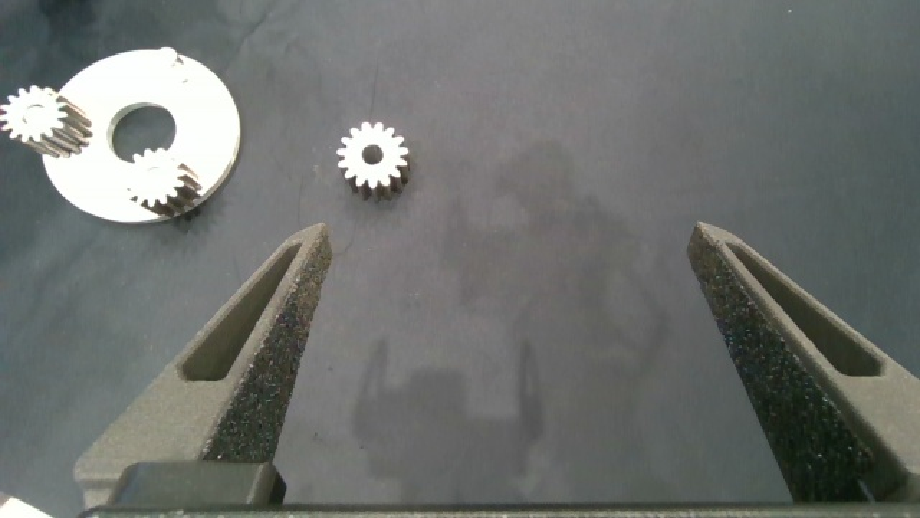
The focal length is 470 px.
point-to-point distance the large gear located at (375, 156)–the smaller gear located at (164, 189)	0.144 metres
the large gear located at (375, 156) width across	0.048 metres
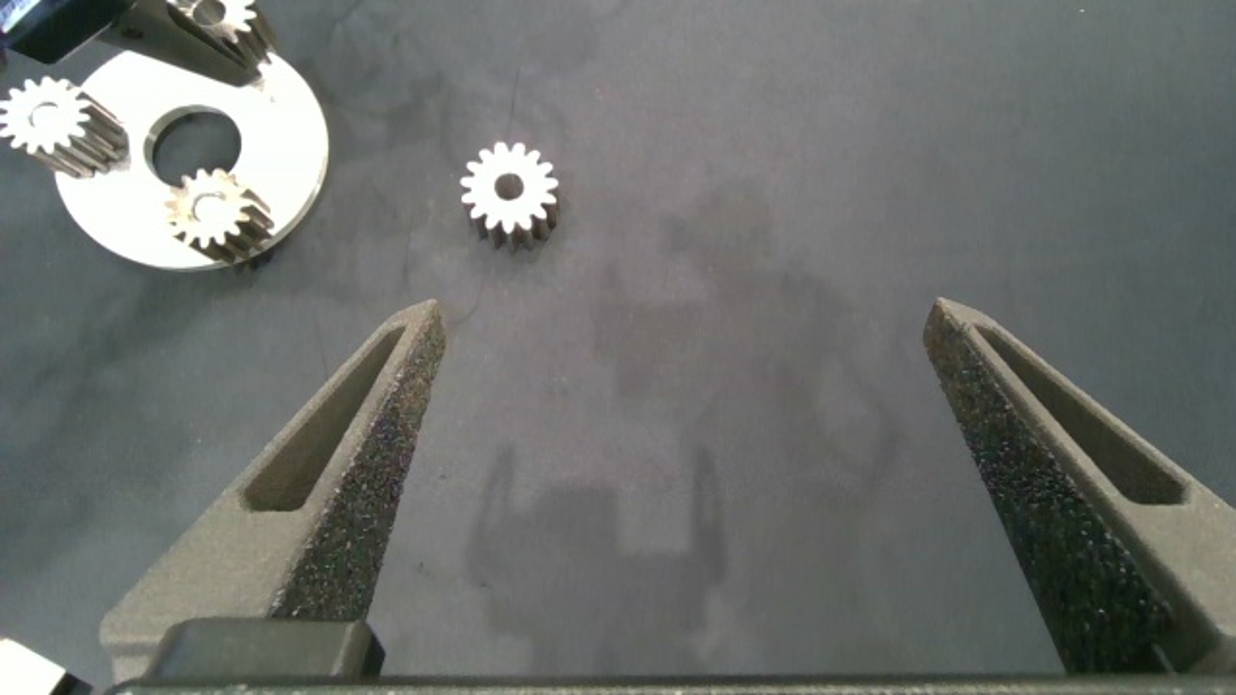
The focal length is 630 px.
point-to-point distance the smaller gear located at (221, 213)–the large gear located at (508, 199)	0.142 metres
